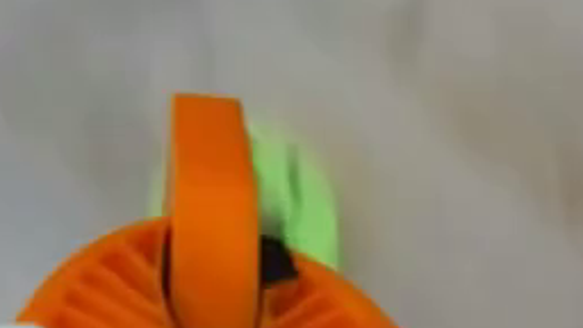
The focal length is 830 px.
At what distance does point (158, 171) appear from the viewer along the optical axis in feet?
1.325

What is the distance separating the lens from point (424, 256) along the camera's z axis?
405mm

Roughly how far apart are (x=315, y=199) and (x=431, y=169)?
64 mm

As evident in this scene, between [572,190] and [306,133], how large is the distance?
0.131m

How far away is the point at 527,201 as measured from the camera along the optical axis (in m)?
0.414

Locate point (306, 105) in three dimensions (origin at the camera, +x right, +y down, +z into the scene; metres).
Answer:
(0.006, -0.028, 0.415)

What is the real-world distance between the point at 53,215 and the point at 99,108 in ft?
0.189

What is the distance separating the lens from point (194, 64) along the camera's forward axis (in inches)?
16.33

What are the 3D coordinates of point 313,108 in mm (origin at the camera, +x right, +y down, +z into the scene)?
(10, -27, 415)

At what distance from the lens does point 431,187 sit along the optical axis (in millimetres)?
412

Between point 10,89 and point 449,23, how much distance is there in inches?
8.69

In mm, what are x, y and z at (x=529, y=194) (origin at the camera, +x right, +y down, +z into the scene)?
(113, 15, 414)

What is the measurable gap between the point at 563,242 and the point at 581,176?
0.034 metres

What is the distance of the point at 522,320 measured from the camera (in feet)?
1.317

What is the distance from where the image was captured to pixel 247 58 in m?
0.417

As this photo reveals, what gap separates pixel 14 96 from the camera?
0.406 m

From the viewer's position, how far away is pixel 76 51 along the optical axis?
41.1cm

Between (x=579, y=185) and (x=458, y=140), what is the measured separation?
0.201 feet
